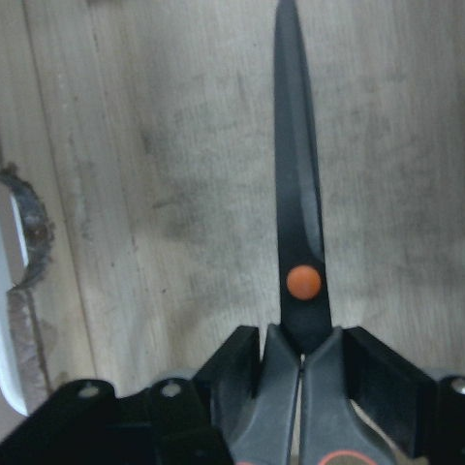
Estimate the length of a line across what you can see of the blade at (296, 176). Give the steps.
Actual size: about 1.3 cm
Endpoints: (276, 177), (317, 175)
Apparent size = sqrt((317 - 276)^2 + (177 - 175)^2) = 41 px
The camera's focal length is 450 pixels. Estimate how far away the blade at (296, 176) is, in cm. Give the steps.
Depth = focal length * actual size / apparent size = 450 * 1.3 / 41 = 14.3 cm
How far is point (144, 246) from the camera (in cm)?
21.6
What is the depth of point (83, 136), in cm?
19.5
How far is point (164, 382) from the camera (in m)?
0.104
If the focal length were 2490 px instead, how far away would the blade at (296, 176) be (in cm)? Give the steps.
Depth = focal length * actual size / apparent size = 2490 * 1.3 / 41 = 79.0 cm
